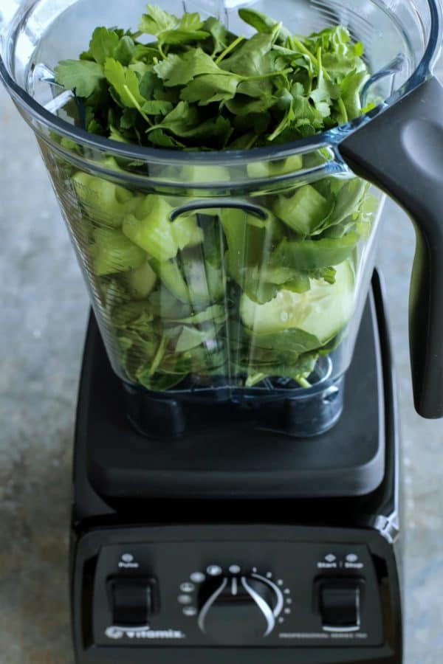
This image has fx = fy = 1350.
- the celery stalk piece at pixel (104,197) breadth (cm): 2.9
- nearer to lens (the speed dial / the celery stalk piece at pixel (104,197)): celery stalk piece
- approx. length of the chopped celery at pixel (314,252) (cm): 4.5
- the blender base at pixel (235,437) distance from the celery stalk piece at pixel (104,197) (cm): 21.0
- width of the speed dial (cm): 5.4
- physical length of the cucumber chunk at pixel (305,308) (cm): 6.2
